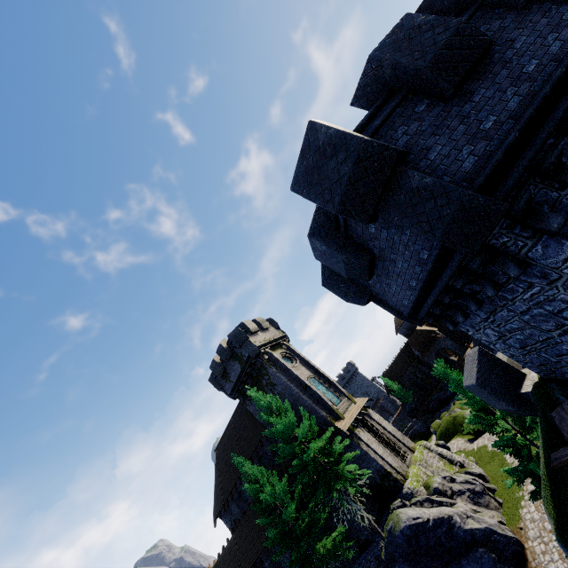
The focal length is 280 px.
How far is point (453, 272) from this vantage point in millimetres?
5641

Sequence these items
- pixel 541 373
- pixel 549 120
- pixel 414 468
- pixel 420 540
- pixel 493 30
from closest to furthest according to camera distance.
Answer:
pixel 549 120 < pixel 493 30 < pixel 541 373 < pixel 420 540 < pixel 414 468

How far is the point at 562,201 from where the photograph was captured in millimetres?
4582

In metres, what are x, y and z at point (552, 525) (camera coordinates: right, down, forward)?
(5.58, 5.03, 5.91)

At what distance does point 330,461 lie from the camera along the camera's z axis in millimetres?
20156

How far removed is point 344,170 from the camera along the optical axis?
16.8ft

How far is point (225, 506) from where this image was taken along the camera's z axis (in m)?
33.0

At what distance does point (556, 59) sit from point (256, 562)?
38141 mm

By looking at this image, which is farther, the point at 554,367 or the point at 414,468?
the point at 414,468

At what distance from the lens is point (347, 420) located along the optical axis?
2567cm

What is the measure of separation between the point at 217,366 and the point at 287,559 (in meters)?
18.0

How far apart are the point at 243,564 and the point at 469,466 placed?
23.3 meters

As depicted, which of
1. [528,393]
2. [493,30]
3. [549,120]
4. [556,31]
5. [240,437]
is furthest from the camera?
[240,437]

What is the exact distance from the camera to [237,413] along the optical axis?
34719 millimetres

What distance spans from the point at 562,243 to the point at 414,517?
20226 millimetres

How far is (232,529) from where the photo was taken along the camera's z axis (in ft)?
107

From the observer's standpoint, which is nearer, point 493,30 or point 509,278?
point 509,278

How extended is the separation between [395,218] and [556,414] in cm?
481

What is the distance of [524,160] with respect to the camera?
4578 millimetres

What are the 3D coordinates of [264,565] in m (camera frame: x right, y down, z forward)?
(-1.86, 26.18, 26.39)

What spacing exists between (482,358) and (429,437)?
155 feet

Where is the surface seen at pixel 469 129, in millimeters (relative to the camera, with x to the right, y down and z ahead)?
(3245, -2716, 4980)

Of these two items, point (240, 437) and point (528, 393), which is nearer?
point (528, 393)
